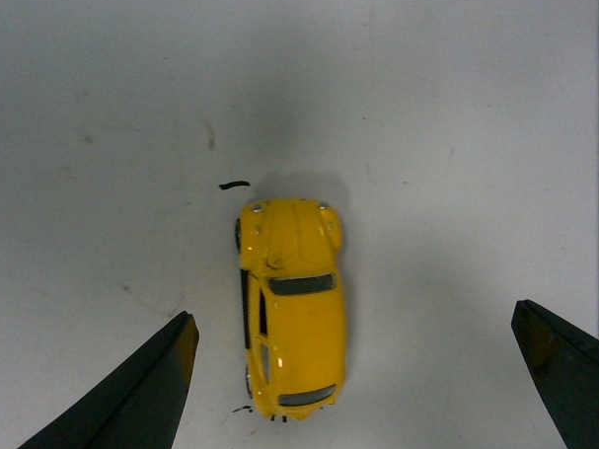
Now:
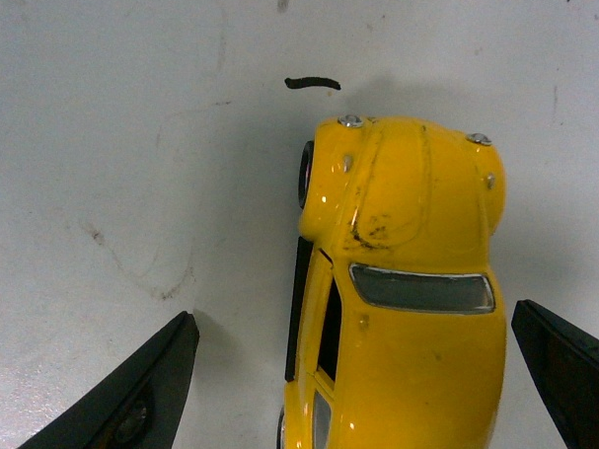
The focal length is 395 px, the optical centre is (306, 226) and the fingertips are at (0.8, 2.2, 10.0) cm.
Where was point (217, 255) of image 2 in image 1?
[196, 287]
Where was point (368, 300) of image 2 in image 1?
[277, 294]
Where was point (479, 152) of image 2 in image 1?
[323, 213]
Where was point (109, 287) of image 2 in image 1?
[137, 316]
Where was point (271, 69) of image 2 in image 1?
[211, 181]
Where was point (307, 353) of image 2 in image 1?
[254, 327]
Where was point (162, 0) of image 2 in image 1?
[145, 154]
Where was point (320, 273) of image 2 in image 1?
[253, 286]
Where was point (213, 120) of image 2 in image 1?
[183, 214]
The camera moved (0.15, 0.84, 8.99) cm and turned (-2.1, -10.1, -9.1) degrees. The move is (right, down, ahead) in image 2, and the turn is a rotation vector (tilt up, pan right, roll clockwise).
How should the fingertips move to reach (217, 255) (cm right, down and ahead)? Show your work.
Match in image 1: (196, 287)
Lens distortion: small
Corrected for the turn = (196, 287) rotated by (2.1, 10.1, 9.1) degrees = (262, 258)
Parallax in x = 262 - 217 = 45 px
Pixels from centre = 262 - 306 = -44 px
Depth = (focal length * move right - pixels from centre * move ahead) / parallax = (395 * 0.15 - (-44) * 8.99) / 45 = (59.25 - (-395.56)) / 45 = 454.81 / 45 = 10.1 cm
Right of the camera = (x - centre x) * depth / focal length = (217 - 306) * 10.1 / 395 = -2.3 cm
Down from the camera = (y - centre y) * depth / focal length = (255 - 226) * 10.1 / 395 = 0.7 cm
Offset = (right, down, depth) - fingertips = (-2.3, 0.7, 10.1) - (0.8, 2.2, 10.0) = (-3.1, -1.5, 0.1) cm
Between the fingers? maybe
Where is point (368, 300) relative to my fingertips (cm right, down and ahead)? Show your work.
Match in image 1: (277, 294)
Lens distortion: small
Corrected for the turn = (277, 294) rotated by (2.1, 10.1, 9.1) degrees = (337, 279)
Parallax in x = 337 - 368 = -31 px
Pixels from centre = 337 - 306 = 31 px
Depth = (focal length * move right - pixels from centre * move ahead) / parallax = (395 * 0.15 - 31 * 8.99) / (-31) = (59.25 - 278.69) / (-31) = -219.44 / (-31) = 7.1 cm
Right of the camera = (x - centre x) * depth / focal length = (368 - 306) * 7.1 / 395 = 1.1 cm
Down from the camera = (y - centre y) * depth / focal length = (300 - 226) * 7.1 / 395 = 1.3 cm
Offset = (right, down, depth) - fingertips = (1.1, 1.3, 7.1) - (0.8, 2.2, 10.0) = (0.3, -0.9, -2.9) cm
Between the fingers? no
